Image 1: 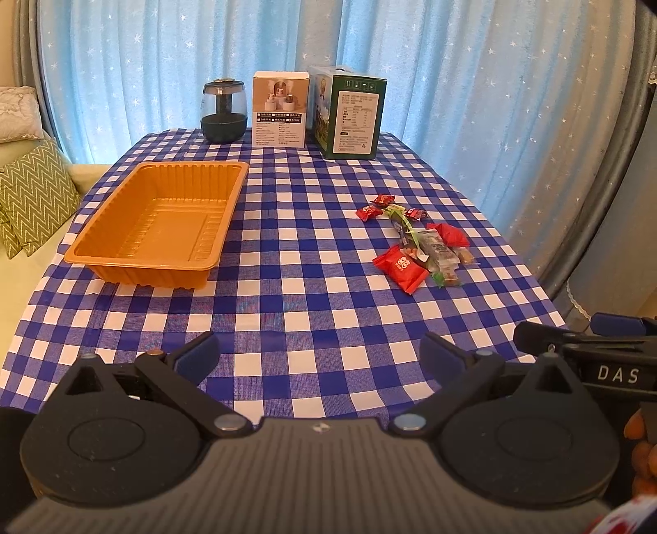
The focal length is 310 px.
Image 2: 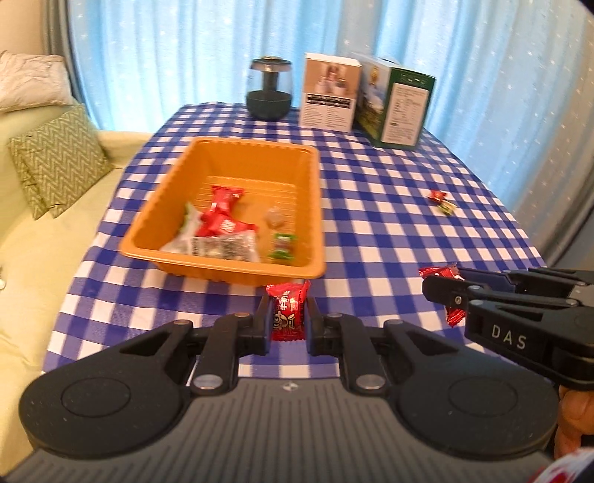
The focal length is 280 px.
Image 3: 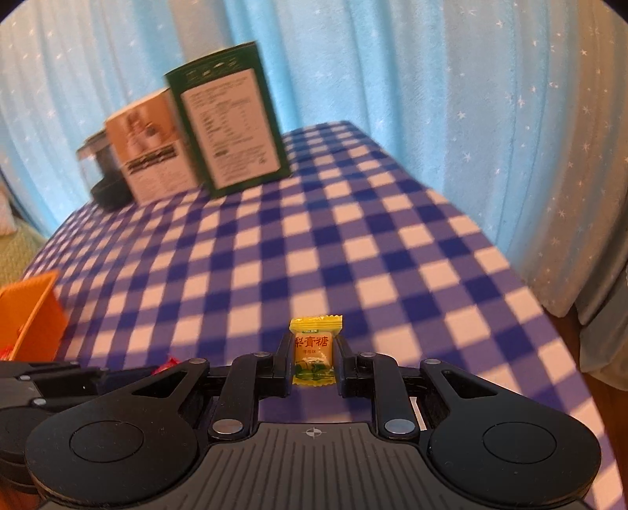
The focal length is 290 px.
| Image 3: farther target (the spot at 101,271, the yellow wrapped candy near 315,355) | the spot at 101,271 |
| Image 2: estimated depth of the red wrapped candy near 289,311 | 0.14 m |
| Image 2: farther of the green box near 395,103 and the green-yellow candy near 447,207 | the green box |
